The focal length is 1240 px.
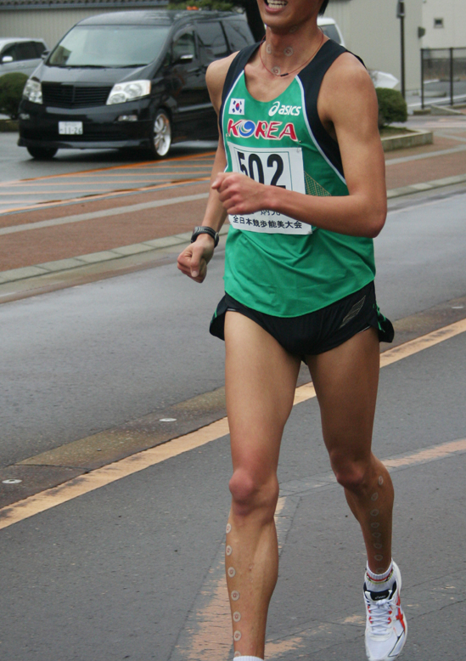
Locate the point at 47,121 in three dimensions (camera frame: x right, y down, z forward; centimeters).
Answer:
(-262, -295, 1750)

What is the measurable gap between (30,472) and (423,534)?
164cm

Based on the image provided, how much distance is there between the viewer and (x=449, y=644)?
3404 mm

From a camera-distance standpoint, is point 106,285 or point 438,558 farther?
point 106,285

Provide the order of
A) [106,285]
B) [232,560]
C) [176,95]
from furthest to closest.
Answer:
[176,95]
[106,285]
[232,560]

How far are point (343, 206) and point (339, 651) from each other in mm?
1264

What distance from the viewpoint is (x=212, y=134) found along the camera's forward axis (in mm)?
19486

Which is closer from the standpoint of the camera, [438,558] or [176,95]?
[438,558]

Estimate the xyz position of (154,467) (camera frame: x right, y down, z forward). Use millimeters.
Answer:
(-318, 551, 4986)

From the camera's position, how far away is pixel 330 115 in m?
2.95

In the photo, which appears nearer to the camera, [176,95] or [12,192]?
[12,192]

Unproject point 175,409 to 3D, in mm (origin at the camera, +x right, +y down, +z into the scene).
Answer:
(-273, 371, 5855)

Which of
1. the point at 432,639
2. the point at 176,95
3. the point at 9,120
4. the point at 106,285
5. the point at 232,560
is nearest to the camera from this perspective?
the point at 232,560

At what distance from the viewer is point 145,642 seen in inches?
135

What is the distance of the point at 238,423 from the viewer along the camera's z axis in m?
2.96

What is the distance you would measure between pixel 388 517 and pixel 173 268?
21.9ft

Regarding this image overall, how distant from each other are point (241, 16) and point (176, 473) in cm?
1730

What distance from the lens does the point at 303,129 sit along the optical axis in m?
2.97

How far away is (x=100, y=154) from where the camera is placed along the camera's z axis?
19.5m

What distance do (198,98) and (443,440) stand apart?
14.2m

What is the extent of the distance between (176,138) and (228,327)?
51.6 ft

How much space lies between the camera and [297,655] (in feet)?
10.9

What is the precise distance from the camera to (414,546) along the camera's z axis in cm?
411
